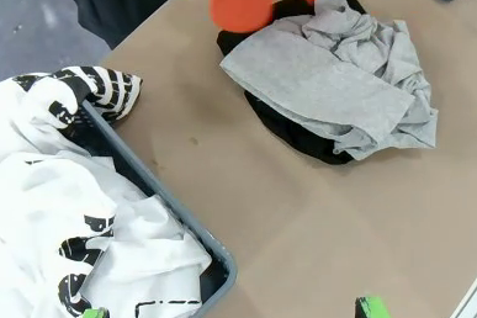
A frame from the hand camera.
Compute the depth of the black garment @ column 297, row 137 in camera coordinates.
=> 22.0 in from the camera.
How far away from the viewer does the cloth @ column 338, row 70 sit?
=> About 20.0 in from the camera.
Would you mind estimating how wide the cloth @ column 338, row 70 is?
=> That'd be about 9.9 in.
